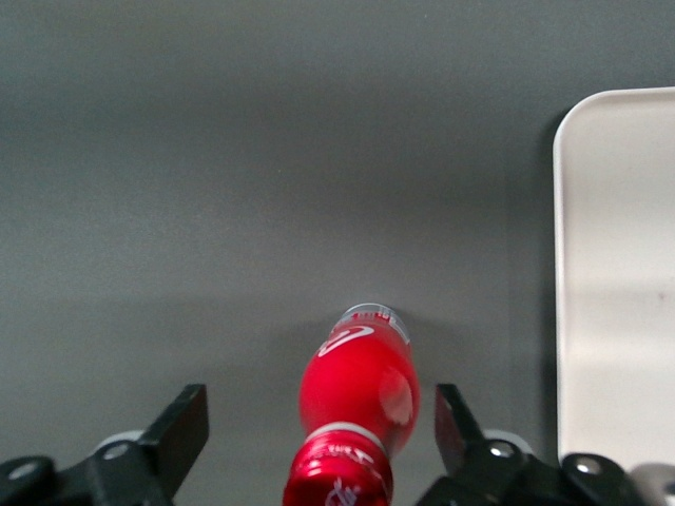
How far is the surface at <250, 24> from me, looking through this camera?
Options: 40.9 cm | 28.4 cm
28.4 cm

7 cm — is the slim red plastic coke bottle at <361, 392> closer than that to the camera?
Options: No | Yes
No

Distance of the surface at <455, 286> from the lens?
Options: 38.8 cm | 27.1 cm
27.1 cm

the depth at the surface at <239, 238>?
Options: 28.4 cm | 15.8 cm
28.4 cm

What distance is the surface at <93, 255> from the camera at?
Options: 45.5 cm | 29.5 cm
29.5 cm

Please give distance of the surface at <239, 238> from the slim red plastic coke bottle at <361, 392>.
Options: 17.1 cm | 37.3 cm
17.1 cm

